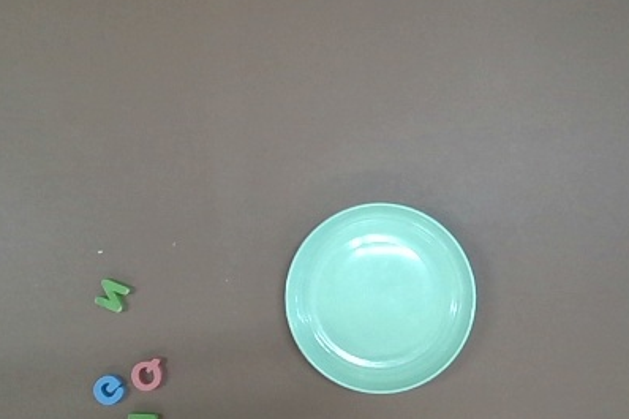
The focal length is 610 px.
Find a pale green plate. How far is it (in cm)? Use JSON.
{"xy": [378, 282], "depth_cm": 65.5}
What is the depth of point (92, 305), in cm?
66.7
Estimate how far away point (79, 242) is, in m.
0.67
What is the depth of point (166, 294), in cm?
66.5
